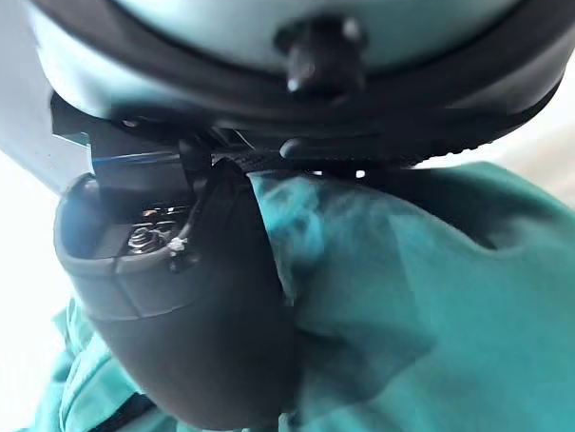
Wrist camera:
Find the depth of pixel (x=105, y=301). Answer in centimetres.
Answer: 5.0
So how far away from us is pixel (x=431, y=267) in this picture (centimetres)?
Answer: 7.0
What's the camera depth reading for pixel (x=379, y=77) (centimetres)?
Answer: 4.9
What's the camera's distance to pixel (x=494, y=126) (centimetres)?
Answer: 6.1
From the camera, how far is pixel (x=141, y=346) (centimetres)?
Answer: 5.4
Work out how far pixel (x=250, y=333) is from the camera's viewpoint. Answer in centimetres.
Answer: 6.3
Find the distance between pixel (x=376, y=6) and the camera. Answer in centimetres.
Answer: 4.0
